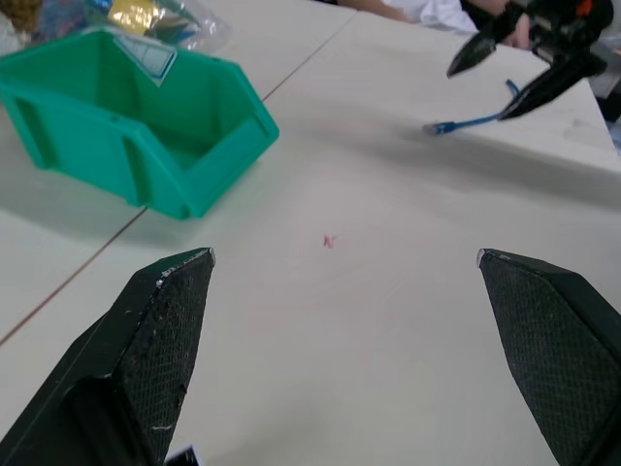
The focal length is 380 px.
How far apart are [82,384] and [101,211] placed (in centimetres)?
25.3

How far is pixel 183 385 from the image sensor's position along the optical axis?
0.078 meters

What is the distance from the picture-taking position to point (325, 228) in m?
0.286

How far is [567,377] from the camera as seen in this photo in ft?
0.223

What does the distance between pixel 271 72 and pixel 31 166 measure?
0.884 ft

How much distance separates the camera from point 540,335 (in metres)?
0.076

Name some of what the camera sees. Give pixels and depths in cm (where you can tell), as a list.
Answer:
- cable (465,123)
- bin (125,146): 23.5 cm

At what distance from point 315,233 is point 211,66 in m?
0.151

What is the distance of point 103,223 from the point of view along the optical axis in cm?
26.6

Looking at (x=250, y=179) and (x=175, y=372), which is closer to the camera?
(x=175, y=372)

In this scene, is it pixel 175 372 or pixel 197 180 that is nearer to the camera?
pixel 175 372

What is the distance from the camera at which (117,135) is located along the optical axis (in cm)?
23.1

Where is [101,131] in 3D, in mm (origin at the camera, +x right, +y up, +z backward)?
(-133, 65, -240)

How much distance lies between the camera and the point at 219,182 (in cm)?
26.2

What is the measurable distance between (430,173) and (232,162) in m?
0.178

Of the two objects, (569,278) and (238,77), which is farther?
(238,77)

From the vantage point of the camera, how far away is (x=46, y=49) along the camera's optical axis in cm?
28.0

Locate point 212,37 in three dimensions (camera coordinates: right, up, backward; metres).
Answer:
(-0.120, 0.239, -0.460)
